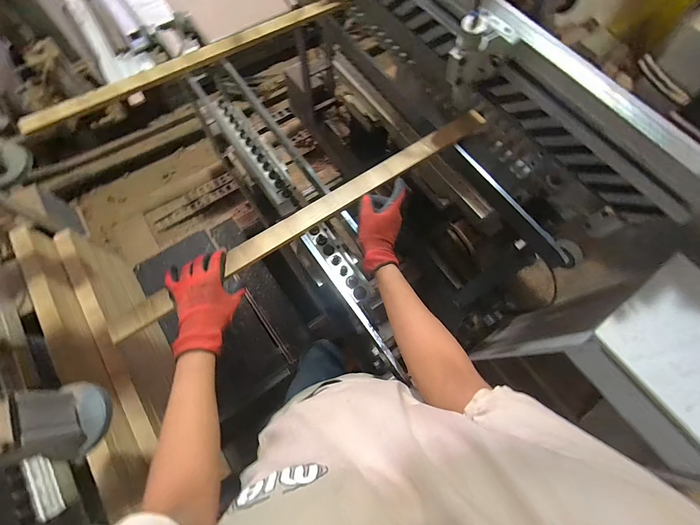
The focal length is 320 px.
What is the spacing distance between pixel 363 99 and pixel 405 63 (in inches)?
7.10

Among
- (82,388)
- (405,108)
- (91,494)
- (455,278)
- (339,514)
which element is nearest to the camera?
(339,514)

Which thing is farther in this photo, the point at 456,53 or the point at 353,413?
the point at 456,53

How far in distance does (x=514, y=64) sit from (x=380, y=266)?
421 millimetres

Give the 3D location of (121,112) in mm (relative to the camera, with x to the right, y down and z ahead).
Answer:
(-1091, -715, 1502)

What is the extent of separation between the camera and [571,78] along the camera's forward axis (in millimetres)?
486

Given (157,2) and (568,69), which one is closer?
(568,69)

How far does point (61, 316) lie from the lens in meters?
0.780

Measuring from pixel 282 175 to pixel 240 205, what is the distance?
856 millimetres

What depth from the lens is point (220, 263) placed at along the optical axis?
1.814 feet

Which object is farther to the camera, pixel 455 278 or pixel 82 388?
pixel 455 278

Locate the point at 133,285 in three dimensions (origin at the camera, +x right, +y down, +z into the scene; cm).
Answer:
(-79.5, 8.4, 115.6)

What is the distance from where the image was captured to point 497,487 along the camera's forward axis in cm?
22.4

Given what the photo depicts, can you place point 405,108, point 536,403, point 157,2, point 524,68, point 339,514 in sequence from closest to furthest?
1. point 339,514
2. point 536,403
3. point 524,68
4. point 405,108
5. point 157,2

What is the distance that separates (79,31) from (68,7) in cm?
22.1

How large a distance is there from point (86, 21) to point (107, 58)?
22.2 cm

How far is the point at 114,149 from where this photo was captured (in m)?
1.642

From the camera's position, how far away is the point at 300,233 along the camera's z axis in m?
0.613

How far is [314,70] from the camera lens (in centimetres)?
130.0

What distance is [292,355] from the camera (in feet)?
3.671

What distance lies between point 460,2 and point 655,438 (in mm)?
976

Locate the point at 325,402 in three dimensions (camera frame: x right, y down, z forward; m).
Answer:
(-0.034, 0.193, 0.435)

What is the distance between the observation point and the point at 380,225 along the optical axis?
0.561m
